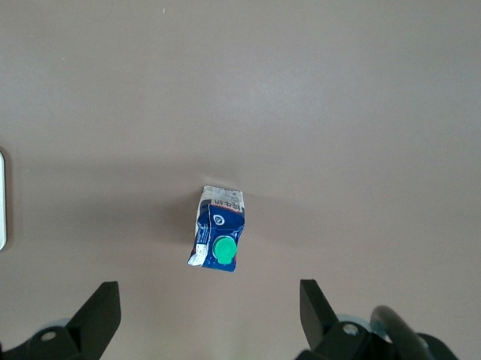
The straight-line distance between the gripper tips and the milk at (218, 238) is 249 millimeters.
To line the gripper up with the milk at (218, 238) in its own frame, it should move 3 millimeters left and 54 millimeters down.
